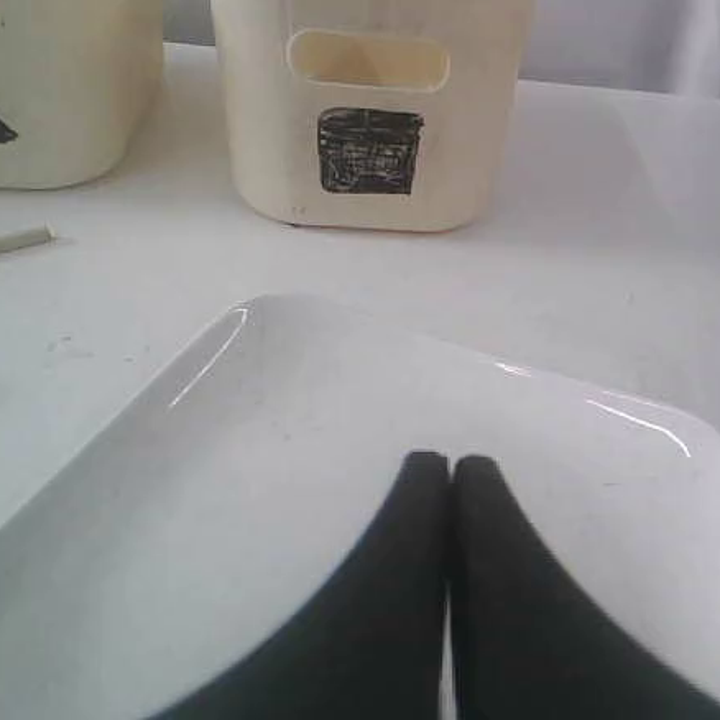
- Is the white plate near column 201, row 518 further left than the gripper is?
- yes
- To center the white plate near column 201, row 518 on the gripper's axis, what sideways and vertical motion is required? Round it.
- left by 9 cm, down by 11 cm
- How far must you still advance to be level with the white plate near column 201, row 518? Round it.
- approx. 16 cm
